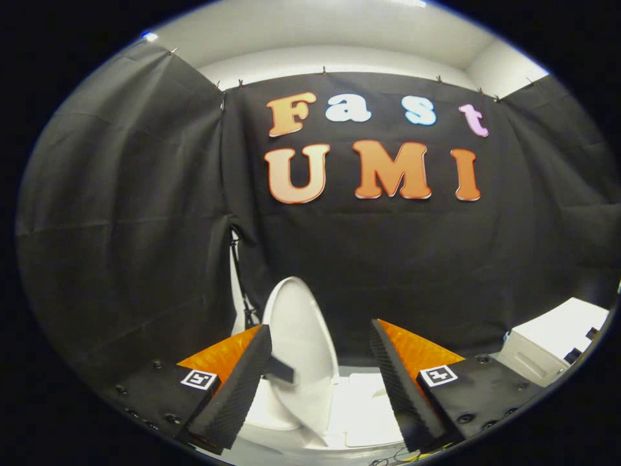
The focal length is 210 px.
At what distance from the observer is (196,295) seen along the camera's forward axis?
2.851 ft

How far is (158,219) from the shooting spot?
2.290ft

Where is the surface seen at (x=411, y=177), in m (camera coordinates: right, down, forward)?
(0.472, -0.309, 0.889)

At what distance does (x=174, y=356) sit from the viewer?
663 mm

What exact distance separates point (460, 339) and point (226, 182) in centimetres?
176.8

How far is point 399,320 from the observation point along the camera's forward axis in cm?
99.6

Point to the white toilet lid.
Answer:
(299, 337)

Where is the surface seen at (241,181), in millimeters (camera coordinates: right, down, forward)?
(-360, -308, 1037)

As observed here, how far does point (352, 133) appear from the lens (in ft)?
3.00

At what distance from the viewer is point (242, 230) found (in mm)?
1085

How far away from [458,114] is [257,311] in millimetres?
1793

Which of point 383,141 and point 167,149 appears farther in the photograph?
point 383,141

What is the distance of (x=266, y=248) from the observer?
1.12 metres

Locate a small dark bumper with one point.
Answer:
[280,369]

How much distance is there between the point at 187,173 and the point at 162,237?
13.52 inches

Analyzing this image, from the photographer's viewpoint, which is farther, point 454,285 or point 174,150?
point 454,285

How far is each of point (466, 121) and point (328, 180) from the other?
3.022 ft

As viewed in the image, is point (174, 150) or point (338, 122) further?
point (338, 122)

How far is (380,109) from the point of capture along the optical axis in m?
0.87
